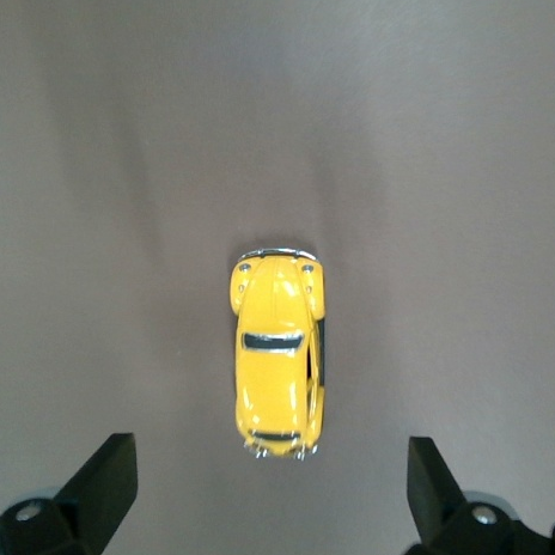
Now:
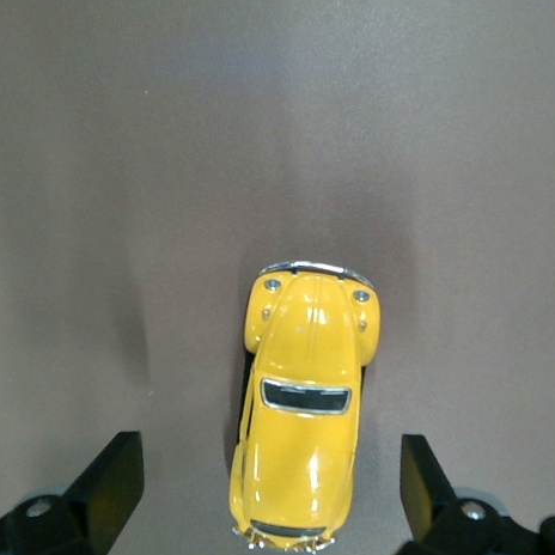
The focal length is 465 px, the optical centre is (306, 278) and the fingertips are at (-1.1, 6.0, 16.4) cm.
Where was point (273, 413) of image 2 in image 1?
[251, 355]
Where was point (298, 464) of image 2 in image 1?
[273, 389]
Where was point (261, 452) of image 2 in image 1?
[247, 383]
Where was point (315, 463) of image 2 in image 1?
[285, 388]
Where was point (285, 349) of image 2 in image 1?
[256, 311]
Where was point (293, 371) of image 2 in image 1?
[263, 325]
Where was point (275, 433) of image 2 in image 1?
[254, 369]
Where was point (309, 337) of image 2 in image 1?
[271, 301]
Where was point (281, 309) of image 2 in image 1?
[251, 283]
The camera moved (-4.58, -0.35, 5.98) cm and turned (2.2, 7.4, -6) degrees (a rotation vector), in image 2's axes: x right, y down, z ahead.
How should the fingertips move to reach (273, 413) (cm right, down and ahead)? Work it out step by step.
Match in image 1: (251, 355)
Lens distortion: small
Without the rotation = (251, 355) rotated by (-2.2, -7.4, 6) degrees = (179, 366)
Shift in x = 179 - 273 = -94 px
Pixels from centre = 179 - 306 = -127 px
Depth = (focal length * move right - pixels from centre * move ahead) / shift = (465 * (-4.58) - (-127) * 5.98) / (-94) = (-2129.7 - (-759.46)) / (-94) = -1370.24 / (-94) = 14.6 cm
Right of the camera = (x - centre x) * depth / focal length = (273 - 306) * 14.6 / 465 = -1.0 cm
Down from the camera = (y - centre y) * depth / focal length = (413 - 278) * 14.6 / 465 = 4.2 cm
Offset = (right, down, depth) - fingertips = (-1.0, 4.2, 14.6) - (-1.1, 6.0, 16.4) = (0.1, -1.8, -1.8) cm
Between the fingers? no
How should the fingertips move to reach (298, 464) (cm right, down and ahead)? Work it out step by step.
Match in image 1: (273, 389)
Lens distortion: small
Without the rotation = (273, 389) rotated by (-2.2, -7.4, 6) degrees = (198, 403)
Shift in x = 198 - 298 = -100 px
Pixels from centre = 198 - 306 = -108 px
Depth = (focal length * move right - pixels from centre * move ahead) / shift = (465 * (-4.58) - (-108) * 5.98) / (-100) = (-2129.7 - (-645.84)) / (-100) = -1483.86 / (-100) = 14.8 cm
Right of the camera = (x - centre x) * depth / focal length = (298 - 306) * 14.8 / 465 = -0.3 cm
Down from the camera = (y - centre y) * depth / focal length = (464 - 278) * 14.8 / 465 = 5.9 cm
Offset = (right, down, depth) - fingertips = (-0.3, 5.9, 14.8) - (-1.1, 6.0, 16.4) = (0.8, -0.1, -1.6) cm
Between the fingers? yes
